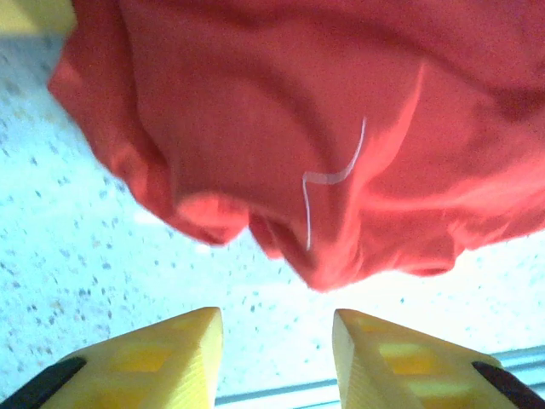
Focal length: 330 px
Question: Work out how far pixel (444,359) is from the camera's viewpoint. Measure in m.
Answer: 0.06m.

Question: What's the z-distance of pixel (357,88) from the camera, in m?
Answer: 0.11m.

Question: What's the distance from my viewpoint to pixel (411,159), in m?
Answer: 0.14m.

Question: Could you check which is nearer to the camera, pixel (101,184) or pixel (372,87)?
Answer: Pixel (372,87).

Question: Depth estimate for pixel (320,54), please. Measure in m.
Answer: 0.11m.

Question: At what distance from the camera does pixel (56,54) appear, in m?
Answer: 0.12m.

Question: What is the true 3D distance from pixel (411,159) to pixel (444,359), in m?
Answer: 0.09m.

